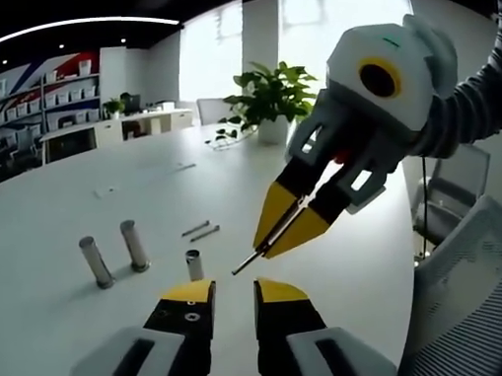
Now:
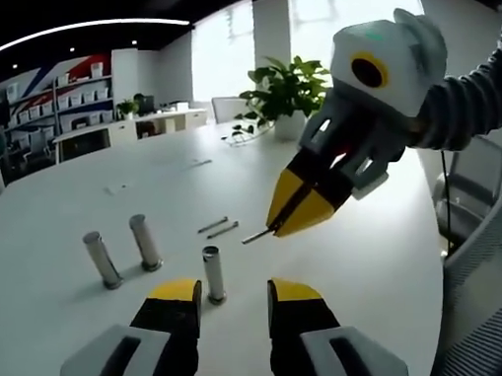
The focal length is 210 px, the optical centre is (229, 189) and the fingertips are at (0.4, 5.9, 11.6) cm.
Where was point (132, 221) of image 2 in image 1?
[123, 226]
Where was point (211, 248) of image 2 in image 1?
[193, 251]
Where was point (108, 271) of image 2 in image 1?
[102, 273]
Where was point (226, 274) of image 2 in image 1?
[208, 275]
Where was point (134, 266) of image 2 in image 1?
[124, 267]
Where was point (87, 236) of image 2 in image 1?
[82, 240]
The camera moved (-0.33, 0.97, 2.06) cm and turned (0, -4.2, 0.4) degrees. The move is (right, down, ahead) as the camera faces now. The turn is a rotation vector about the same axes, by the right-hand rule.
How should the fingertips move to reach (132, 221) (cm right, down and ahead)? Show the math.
In image 1: (123, 226)
Lens distortion: too large to triangulate
Depth by eye ≈ 19.7 cm
Right of the camera ≈ -9.8 cm
Down from the camera ≈ 3.3 cm
From the fingertips = (right, down, depth) - fingertips = (-9.8, 3.3, 19.7) - (0.4, 5.9, 11.6) = (-10.2, -2.6, 8.1) cm
Between the fingers? no
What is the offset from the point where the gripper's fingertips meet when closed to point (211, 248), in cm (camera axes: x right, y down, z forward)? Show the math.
In image 1: (193, 251)
Lens distortion: small
Corrected for the turn = (193, 251) rotated by (0, 4.2, -0.4) degrees = (209, 251)
Disparity in y = 251 - 248 = 3 px, too small to triangulate
Depth by eye ≈ 16.1 cm
Right of the camera = (x - centre x) × depth / focal length = (211 - 229) × 16.1 / 210 = -1.4 cm
Down from the camera = (y - centre y) × depth / focal length = (248 - 189) × 16.1 / 210 = 4.5 cm
From the fingertips = (right, down, depth) - fingertips = (-1.4, 4.5, 16.1) - (0.4, 5.9, 11.6) = (-1.8, -1.4, 4.5) cm
Between the fingers? no
